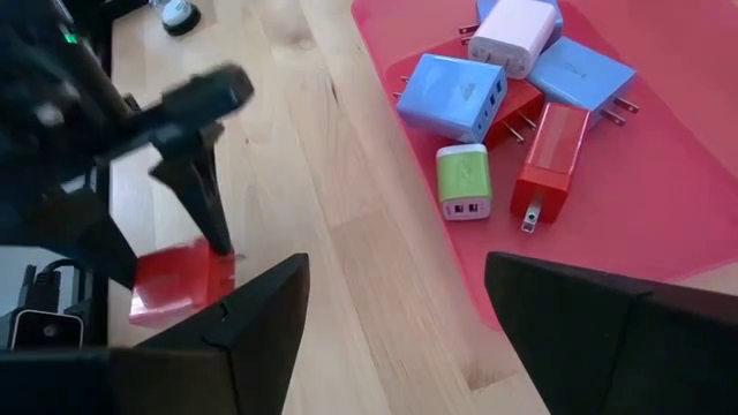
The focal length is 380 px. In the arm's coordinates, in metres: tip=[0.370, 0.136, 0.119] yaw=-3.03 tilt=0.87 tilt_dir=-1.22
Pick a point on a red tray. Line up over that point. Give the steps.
Red tray: at (644, 226)
Going straight down, the gripper lands at: (447, 335)
Offset right in the image ≈ 0.121 m
Offset up in the image ≈ 0.057 m
Image right, in the arm's axes = (cos(yaw), sin(yaw)) = (cos(-3.03), sin(-3.03)) = (-0.994, -0.111)
Image up, in the arm's axes = (-sin(yaw), cos(yaw)) = (0.111, -0.994)
Move = offset right × image right + offset up × image up = 0.121 × (-0.994, -0.111) + 0.057 × (0.111, -0.994) = (-0.114, -0.070) m
New position = tip + move = (0.370, 0.136) + (-0.114, -0.070) = (0.256, 0.066) m
Length of the move = √((-0.114)² + (-0.070)²) = 0.134 m
Lined up before the move (within 0.02 m)? 0.134 ≥ 0.02, so no
